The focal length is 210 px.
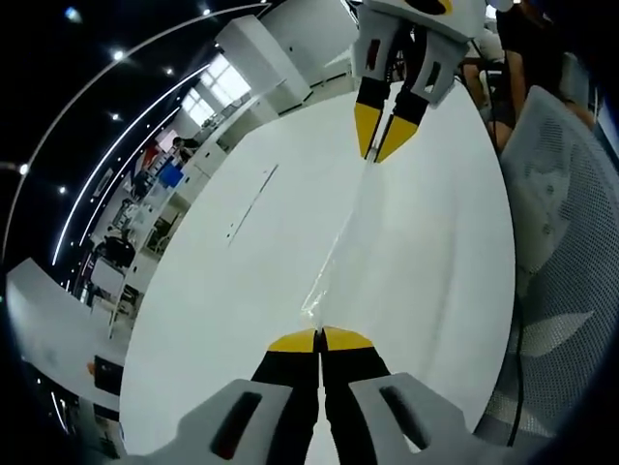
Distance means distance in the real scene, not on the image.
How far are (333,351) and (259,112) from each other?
303.1 centimetres

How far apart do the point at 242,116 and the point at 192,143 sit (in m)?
1.032

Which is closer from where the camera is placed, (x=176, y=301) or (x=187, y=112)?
(x=176, y=301)

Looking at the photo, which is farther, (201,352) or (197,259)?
(197,259)

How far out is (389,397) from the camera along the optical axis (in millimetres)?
52

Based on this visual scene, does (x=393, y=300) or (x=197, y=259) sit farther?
(x=197, y=259)

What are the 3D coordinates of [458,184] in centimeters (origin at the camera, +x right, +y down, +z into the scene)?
(23.3, -8.1, 26.6)

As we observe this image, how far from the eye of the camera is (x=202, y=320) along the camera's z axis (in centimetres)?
41.7

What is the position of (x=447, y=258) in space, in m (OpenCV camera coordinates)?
(0.173, 0.031, 0.227)

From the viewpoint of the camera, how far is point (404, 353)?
0.642 ft

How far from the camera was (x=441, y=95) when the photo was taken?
0.347 ft

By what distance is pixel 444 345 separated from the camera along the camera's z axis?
175mm

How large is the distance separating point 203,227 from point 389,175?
66.6cm

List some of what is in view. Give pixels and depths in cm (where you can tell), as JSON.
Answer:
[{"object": "clear plastic zip bag", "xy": [333, 261]}, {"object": "white table", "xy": [242, 292], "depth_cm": 39.5}]

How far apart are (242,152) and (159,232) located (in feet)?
11.967

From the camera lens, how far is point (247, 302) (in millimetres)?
370

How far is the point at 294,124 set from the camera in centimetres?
77.6

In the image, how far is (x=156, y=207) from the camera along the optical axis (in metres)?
1.773
